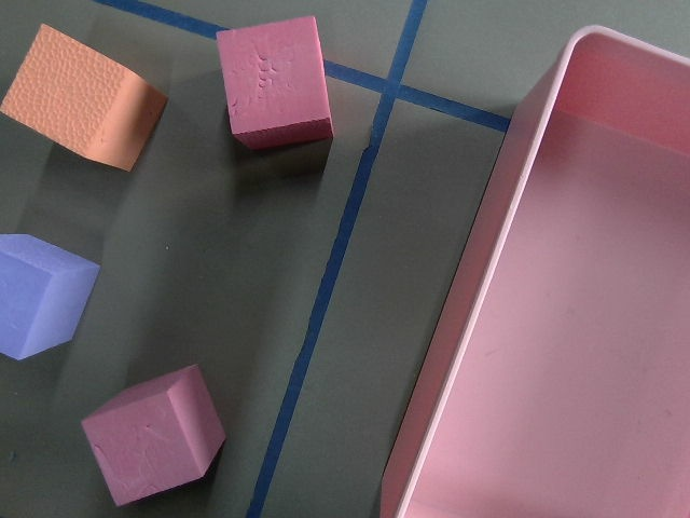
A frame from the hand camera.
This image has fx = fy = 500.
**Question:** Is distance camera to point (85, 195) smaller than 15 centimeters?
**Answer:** nope

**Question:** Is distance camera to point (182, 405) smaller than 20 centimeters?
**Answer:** nope

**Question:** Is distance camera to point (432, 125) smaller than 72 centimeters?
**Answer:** yep

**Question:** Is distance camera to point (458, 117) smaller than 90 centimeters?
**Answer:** yep

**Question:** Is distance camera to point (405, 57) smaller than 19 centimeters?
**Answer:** nope

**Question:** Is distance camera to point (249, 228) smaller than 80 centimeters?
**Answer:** yep

